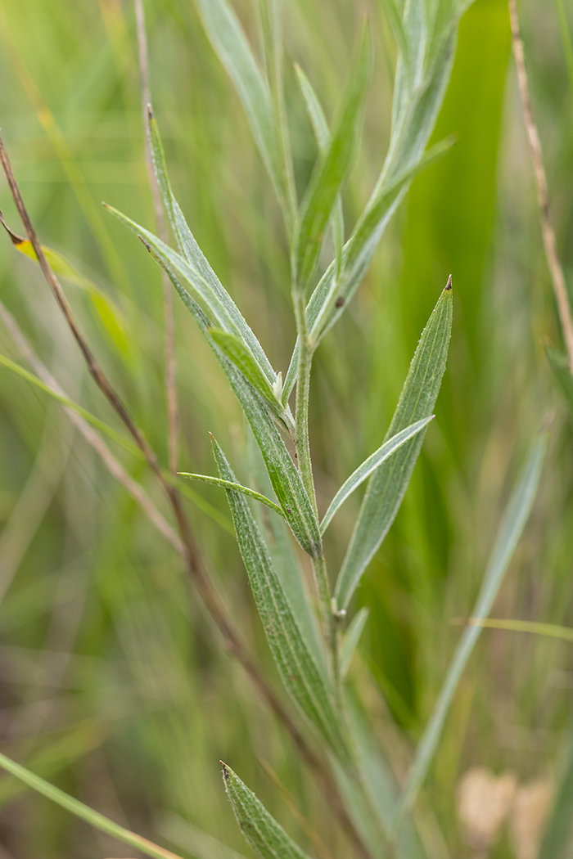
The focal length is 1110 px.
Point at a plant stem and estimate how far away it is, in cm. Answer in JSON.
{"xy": [311, 483], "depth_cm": 18.8}
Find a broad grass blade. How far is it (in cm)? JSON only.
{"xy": [478, 613], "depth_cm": 24.4}
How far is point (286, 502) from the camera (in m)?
0.184
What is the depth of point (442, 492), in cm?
34.8
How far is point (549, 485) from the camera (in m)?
0.350
